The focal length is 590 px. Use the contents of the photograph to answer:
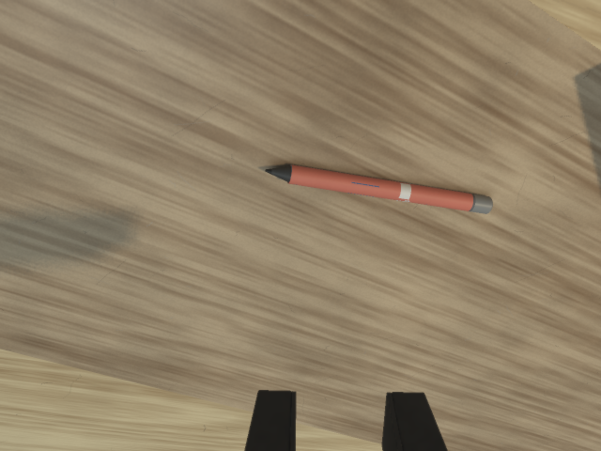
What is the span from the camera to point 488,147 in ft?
0.780

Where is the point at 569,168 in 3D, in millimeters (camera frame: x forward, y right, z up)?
(248, 112, 24)

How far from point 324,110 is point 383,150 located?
3.1 centimetres

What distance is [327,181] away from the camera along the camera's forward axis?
23.3 centimetres

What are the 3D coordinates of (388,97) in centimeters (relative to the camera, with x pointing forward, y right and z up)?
(21.9, 3.2, 4.7)

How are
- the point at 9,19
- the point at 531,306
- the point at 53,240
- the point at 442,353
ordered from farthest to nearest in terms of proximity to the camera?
the point at 442,353, the point at 531,306, the point at 53,240, the point at 9,19

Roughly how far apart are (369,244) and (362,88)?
7.9 centimetres

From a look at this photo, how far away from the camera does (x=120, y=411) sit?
0.339 m

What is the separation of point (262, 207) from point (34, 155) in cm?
9.0

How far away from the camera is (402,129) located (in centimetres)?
22.9

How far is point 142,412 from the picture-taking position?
1.122 feet

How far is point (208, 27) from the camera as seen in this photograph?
19.6 centimetres

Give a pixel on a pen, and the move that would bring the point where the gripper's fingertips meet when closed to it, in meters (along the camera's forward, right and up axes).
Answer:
[382, 189], offset (0.103, 0.024, 0.059)

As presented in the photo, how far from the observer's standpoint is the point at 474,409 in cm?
36.8

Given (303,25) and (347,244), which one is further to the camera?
(347,244)

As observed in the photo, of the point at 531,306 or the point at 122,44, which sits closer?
the point at 122,44

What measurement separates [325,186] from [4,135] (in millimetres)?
121

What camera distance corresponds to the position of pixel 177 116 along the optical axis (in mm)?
217
